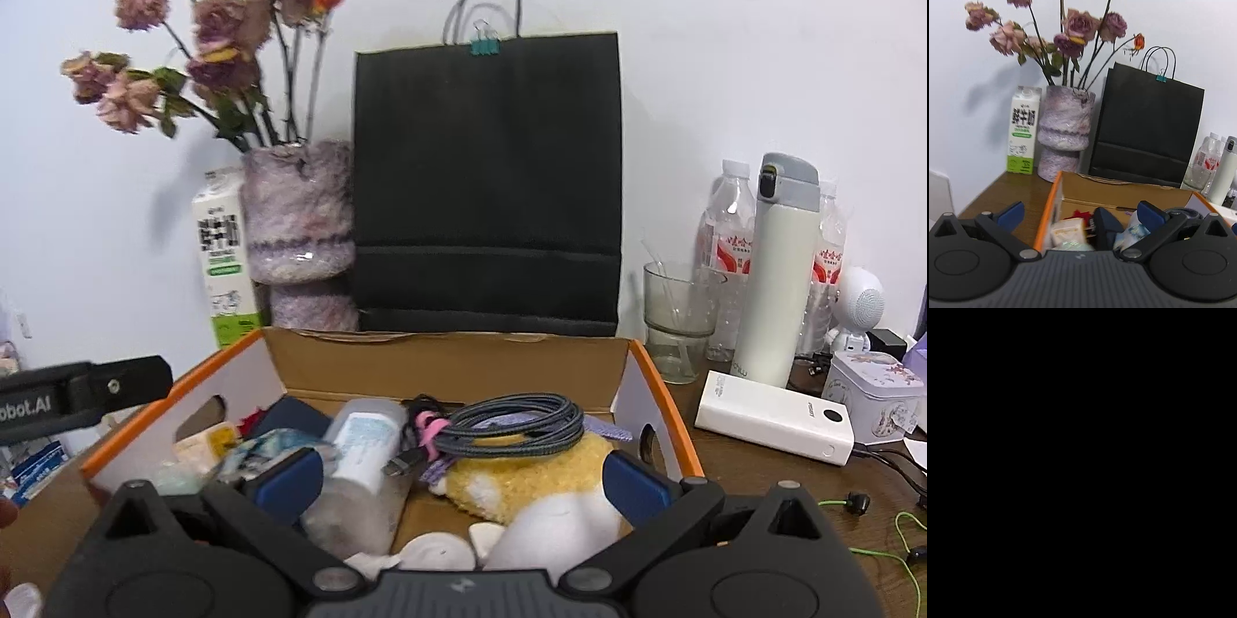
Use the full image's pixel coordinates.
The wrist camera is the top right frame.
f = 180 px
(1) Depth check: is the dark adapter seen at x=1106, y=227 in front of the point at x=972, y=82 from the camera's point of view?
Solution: Yes
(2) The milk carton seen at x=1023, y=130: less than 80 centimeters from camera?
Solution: Yes
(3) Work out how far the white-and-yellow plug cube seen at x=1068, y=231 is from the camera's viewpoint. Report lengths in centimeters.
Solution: It's 21.4 centimeters away.
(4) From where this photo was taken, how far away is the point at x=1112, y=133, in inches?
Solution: It's about 16.3 inches away.
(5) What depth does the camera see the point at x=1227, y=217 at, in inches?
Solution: Roughly 13.3 inches.
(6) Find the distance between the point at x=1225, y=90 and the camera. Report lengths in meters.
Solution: Its depth is about 0.453 meters.
